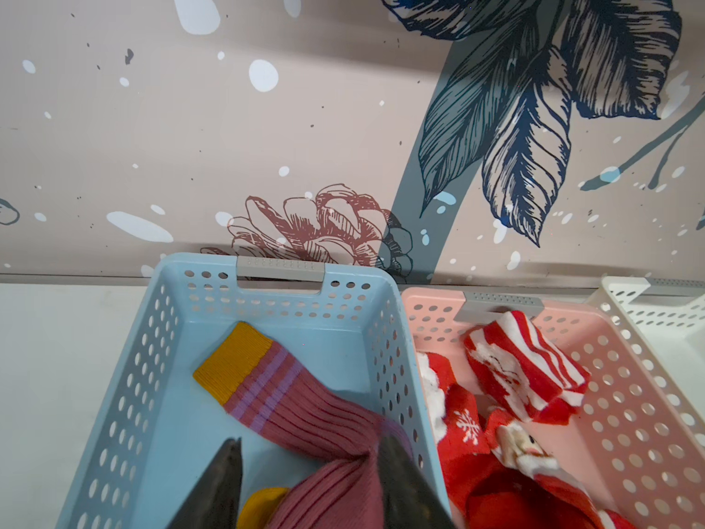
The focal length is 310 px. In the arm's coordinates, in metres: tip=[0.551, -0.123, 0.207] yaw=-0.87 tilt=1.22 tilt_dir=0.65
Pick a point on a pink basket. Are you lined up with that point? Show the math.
Pink basket: at (627, 448)
Going straight down, the gripper lands at: (273, 517)
Error right in the picture ≈ 0.301 m
Error up in the picture ≈ 0.050 m
Picture right, in the arm's axes = (cos(yaw), sin(yaw)) = (cos(-0.87), sin(-0.87)) = (0.645, -0.764)
Picture up, in the arm's axes = (-sin(yaw), cos(yaw)) = (0.764, 0.645)
Move = error right * picture right + error up * picture up = 0.301 * (0.645, -0.764) + 0.050 * (0.764, 0.645) = (0.232, -0.198) m
New position = tip + move = (0.551, -0.123) + (0.232, -0.198) = (0.783, -0.321) m
Length of the move = sqrt(0.232^2 + (-0.198)^2) = 0.305 m
Lined up (within 0.02 m)? 0.305 >= 0.02, so no
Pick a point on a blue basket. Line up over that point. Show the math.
Blue basket: at (162, 429)
Going straight down, the gripper lands at: (273, 517)
Error right in the picture ≈ -0.094 m
Error up in the picture ≈ 0.059 m
Picture right, in the arm's axes = (cos(yaw), sin(yaw)) = (cos(-0.87), sin(-0.87)) = (0.645, -0.764)
Picture up, in the arm's axes = (-sin(yaw), cos(yaw)) = (0.764, 0.645)
Move = error right * picture right + error up * picture up = -0.094 * (0.645, -0.764) + 0.059 * (0.764, 0.645) = (-0.016, 0.110) m
New position = tip + move = (0.551, -0.123) + (-0.016, 0.110) = (0.535, -0.013) m
Length of the move = sqrt((-0.016)^2 + 0.110^2) = 0.111 m
Lined up before moving (within 0.02 m)? 0.111 >= 0.02, so no
